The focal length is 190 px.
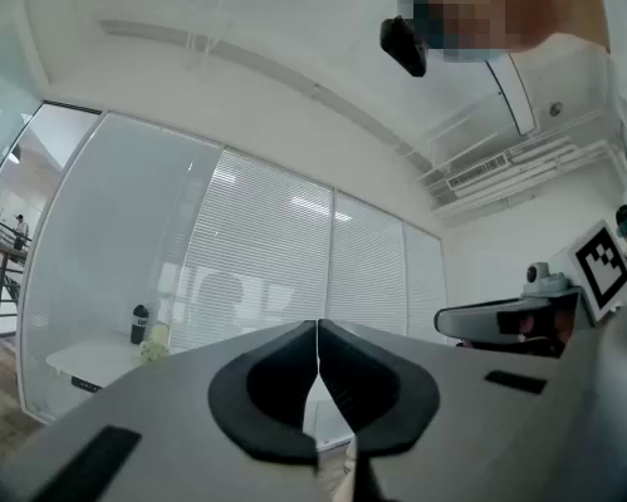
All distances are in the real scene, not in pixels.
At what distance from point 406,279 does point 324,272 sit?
127.5cm

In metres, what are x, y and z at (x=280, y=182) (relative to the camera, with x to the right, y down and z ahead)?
(-0.309, -0.637, 1.684)

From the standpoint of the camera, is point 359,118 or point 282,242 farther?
point 359,118

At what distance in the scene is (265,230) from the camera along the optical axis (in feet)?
5.041

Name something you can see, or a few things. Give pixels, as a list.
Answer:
- flowers (152,350)

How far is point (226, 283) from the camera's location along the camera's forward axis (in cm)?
131.2

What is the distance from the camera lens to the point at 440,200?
329.8 cm

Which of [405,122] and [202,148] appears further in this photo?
[405,122]

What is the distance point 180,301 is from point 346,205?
5.817 ft

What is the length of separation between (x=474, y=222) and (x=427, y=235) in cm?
102.3

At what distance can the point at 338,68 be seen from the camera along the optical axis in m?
1.663

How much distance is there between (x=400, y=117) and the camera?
2.147m

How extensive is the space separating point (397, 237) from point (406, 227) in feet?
1.035

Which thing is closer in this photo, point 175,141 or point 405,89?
point 175,141

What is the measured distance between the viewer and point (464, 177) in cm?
250.2

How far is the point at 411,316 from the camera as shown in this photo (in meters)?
2.241

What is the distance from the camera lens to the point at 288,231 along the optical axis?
1.635 m

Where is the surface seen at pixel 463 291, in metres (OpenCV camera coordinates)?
(2.511, 0.740, 2.678)
